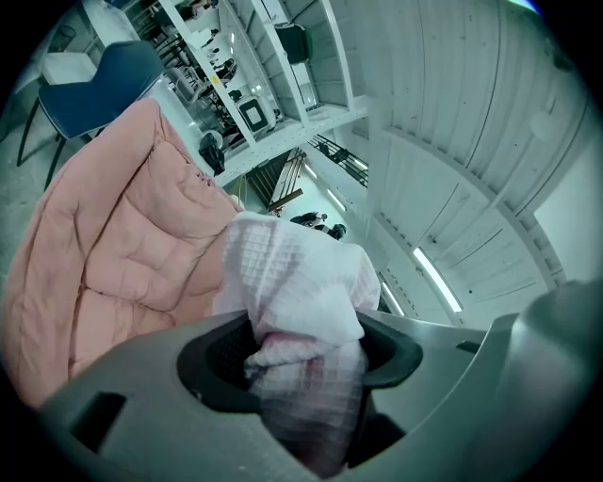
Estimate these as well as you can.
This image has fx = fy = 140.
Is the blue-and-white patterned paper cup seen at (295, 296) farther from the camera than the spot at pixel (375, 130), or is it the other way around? I can't see the blue-and-white patterned paper cup here.
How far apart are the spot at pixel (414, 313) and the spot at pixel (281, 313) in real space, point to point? The distance is about 522 centimeters.
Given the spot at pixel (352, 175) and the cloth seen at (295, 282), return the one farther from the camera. The more distant is the spot at pixel (352, 175).
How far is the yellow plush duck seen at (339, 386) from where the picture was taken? I can't find the yellow plush duck in this picture.
